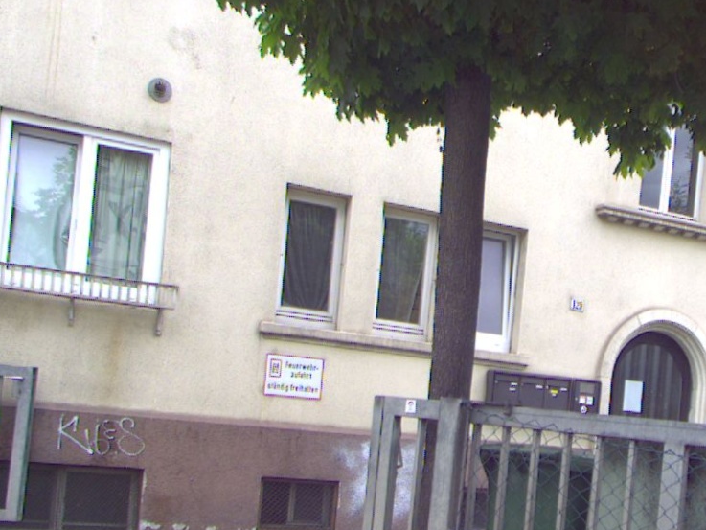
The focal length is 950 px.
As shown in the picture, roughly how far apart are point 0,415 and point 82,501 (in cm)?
90

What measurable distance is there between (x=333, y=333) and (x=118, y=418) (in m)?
1.84

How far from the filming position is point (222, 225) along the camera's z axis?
815cm

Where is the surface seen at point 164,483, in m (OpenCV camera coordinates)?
(-1.48, 1.67, 7.67)

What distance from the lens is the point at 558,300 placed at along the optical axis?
889 centimetres

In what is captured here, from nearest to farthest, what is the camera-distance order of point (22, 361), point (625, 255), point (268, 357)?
1. point (22, 361)
2. point (268, 357)
3. point (625, 255)

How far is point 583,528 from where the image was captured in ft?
12.5

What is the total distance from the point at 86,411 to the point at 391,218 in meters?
3.01

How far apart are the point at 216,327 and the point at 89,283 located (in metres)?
1.01

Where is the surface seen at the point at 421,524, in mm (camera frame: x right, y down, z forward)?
(287, 1075, 3999)

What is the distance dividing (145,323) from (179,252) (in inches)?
24.2

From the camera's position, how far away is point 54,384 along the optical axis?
7667mm

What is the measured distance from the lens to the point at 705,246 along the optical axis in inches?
370

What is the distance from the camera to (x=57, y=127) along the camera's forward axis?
792 cm

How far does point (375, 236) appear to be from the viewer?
27.7 feet

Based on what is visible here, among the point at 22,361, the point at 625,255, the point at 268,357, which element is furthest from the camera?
the point at 625,255

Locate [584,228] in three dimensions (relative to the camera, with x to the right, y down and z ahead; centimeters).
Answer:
(224, -35, 904)

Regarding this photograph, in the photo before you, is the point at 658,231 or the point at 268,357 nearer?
the point at 268,357

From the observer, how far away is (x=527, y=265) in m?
8.77

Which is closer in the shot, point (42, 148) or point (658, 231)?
point (42, 148)

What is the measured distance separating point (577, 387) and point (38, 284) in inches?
182

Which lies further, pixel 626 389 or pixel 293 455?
pixel 626 389

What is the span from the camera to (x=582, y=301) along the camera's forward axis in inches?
354
